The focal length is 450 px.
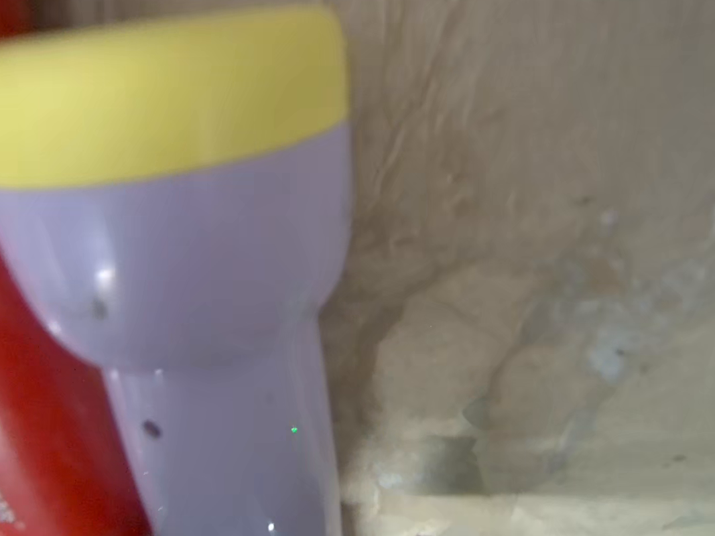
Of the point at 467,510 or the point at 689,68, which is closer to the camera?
the point at 689,68

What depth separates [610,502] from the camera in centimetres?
10.5

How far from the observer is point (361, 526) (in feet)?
0.376

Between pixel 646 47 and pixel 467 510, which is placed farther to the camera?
pixel 467 510

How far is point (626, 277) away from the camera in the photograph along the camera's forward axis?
8.6 centimetres

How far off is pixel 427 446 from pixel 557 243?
0.160 feet

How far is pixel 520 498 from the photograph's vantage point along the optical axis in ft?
0.348

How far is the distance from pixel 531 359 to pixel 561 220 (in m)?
0.026

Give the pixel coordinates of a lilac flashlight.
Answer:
[210,305]

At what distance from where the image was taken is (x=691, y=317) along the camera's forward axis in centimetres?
8.8

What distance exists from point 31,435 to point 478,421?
0.281ft

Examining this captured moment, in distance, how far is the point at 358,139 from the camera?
0.261 feet

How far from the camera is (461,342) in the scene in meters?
0.092

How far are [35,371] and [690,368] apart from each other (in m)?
0.114

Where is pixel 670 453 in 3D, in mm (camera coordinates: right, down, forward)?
(62, 36, 99)

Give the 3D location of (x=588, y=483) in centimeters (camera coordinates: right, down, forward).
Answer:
(4.9, 4.4, 10.3)

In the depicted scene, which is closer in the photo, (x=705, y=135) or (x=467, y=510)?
(x=705, y=135)

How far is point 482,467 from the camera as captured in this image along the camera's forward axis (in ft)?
0.340
